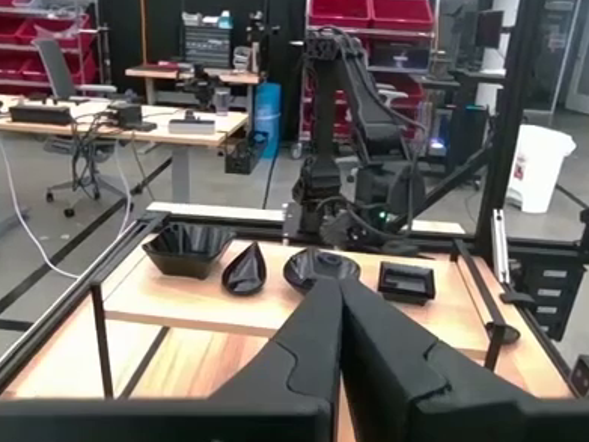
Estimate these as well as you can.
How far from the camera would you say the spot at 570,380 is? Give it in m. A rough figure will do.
0.65

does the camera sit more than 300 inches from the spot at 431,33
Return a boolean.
False

